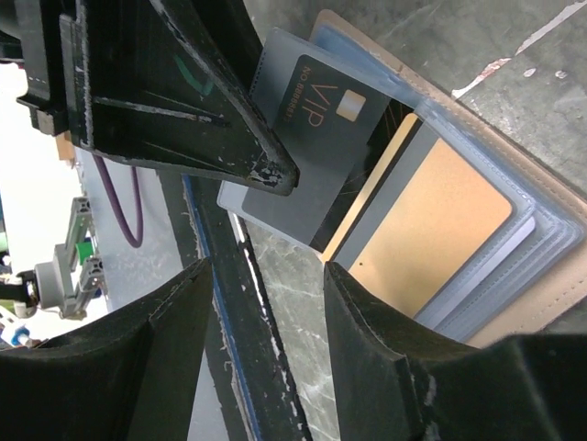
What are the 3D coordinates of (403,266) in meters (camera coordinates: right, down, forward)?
(0.043, 0.018, 0.157)

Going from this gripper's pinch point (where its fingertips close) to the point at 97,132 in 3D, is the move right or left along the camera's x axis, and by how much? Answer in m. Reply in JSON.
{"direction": "left", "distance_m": 0.064}

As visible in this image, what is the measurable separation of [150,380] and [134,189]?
427 mm

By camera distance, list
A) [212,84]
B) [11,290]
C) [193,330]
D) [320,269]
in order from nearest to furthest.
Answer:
[193,330] → [212,84] → [320,269] → [11,290]

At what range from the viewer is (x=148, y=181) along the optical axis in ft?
1.425

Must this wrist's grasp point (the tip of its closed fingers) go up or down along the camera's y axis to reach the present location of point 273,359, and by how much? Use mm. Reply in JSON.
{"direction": "down", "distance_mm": 77}

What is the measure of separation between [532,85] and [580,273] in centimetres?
6.0

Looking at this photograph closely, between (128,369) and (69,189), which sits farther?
(69,189)

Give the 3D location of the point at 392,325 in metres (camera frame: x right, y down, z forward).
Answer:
(0.021, 0.022, 0.086)

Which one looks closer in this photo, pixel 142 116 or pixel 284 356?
pixel 142 116

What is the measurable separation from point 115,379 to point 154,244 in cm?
39.9

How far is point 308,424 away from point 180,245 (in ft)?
0.656

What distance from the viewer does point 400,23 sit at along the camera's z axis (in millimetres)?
163

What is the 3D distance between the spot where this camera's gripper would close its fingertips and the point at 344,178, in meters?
0.056

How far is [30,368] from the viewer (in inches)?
1.67

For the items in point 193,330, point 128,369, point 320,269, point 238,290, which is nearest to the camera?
point 128,369

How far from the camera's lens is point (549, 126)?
126mm

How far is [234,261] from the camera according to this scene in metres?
0.300

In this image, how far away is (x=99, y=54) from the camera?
5.25 inches

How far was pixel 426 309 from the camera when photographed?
0.152 meters

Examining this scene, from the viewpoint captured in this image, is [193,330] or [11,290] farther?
[11,290]

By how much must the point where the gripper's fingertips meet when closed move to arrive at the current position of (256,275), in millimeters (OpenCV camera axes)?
(-16, 20, 130)

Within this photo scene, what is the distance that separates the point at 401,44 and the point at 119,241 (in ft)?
1.705

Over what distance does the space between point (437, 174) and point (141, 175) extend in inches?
15.20

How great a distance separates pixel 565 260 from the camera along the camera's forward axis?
0.417 ft

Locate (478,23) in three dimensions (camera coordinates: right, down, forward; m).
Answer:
(0.064, -0.068, 0.139)

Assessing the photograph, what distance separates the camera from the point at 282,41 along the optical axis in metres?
0.152
